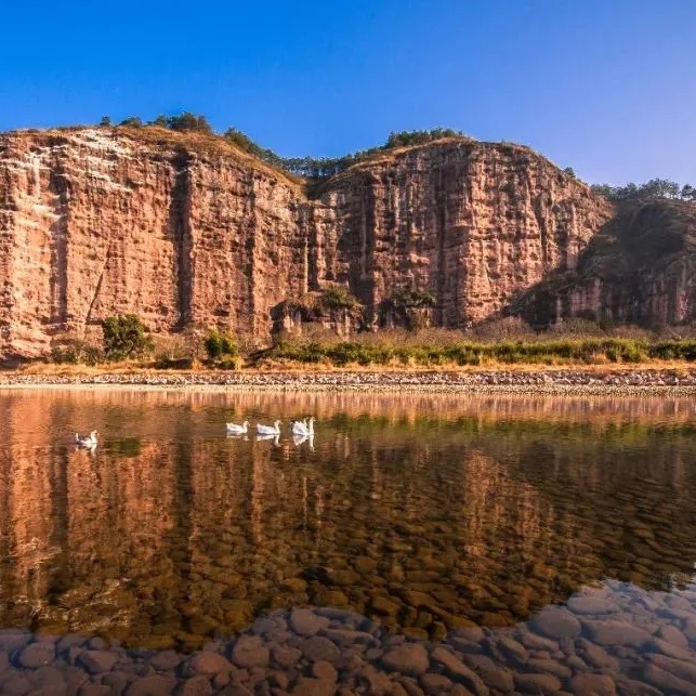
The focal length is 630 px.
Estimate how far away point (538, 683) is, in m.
4.96
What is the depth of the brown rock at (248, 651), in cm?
548.2
